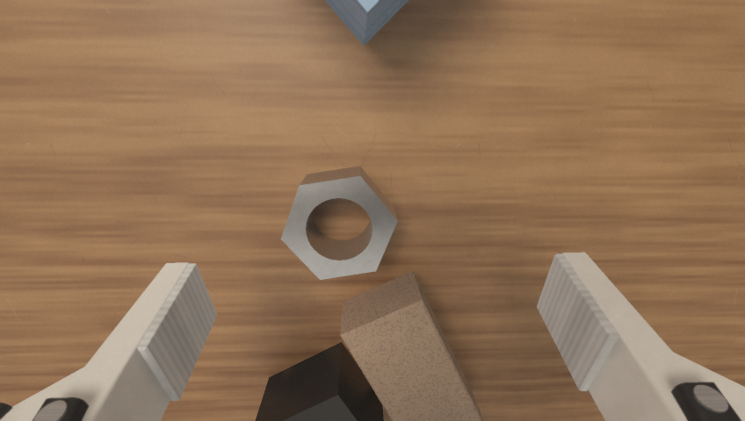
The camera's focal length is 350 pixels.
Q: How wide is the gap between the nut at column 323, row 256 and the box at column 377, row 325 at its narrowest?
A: Approximately 1.7 cm
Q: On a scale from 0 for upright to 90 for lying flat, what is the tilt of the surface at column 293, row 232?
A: Approximately 90 degrees
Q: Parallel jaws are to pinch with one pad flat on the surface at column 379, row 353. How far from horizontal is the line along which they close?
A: Approximately 90 degrees
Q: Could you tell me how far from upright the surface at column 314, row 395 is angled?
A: Approximately 0 degrees
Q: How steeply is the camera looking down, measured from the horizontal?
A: Approximately 72 degrees
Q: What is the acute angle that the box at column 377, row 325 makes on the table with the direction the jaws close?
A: Approximately 66 degrees
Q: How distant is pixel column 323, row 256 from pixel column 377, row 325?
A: Approximately 3.5 cm
